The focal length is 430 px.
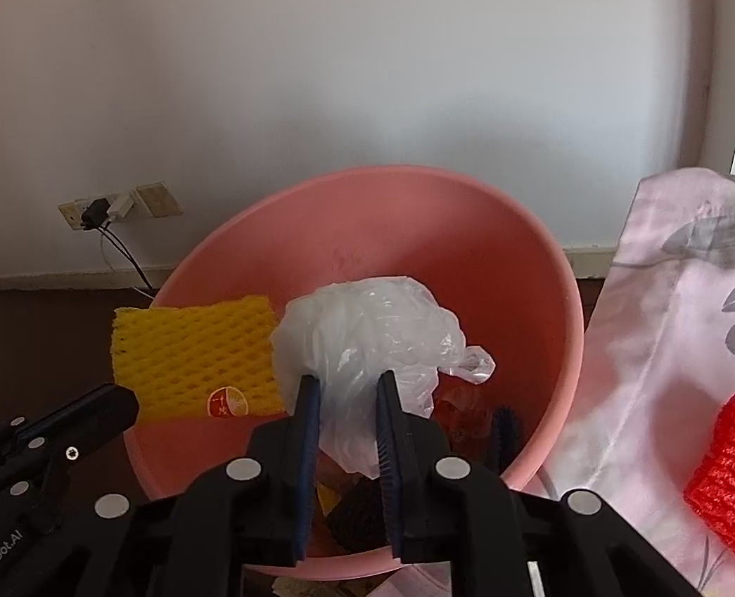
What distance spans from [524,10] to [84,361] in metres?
1.310

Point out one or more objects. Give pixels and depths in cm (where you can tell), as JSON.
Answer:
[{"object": "crumpled white plastic bag", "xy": [365, 332], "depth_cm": 13.1}, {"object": "pink plastic basin", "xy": [379, 174], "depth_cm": 25.6}, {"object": "yellow foam net", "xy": [196, 361]}, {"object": "red wrapper", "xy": [463, 410], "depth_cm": 32.9}, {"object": "pale floral cloth", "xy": [695, 269], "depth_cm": 18.1}]

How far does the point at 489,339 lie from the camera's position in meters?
0.269

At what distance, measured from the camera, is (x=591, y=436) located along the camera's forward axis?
0.151 meters

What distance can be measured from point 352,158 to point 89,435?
25.00 inches

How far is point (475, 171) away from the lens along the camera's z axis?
0.665 metres

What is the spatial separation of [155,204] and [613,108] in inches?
35.97

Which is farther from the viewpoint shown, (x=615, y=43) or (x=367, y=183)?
(x=615, y=43)

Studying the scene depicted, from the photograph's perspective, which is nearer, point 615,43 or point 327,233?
point 327,233

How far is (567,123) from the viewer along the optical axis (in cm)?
55.7

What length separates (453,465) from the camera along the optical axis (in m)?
0.081

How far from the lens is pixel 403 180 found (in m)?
0.252

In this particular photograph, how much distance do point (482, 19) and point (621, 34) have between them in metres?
0.197

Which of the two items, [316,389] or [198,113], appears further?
[198,113]

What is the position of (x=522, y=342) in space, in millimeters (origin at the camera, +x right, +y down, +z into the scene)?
(83, 24, 222)

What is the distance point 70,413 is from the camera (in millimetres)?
131

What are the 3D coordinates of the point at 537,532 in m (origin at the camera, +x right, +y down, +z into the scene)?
(0.032, 0.044, 0.067)

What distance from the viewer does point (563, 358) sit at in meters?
0.147
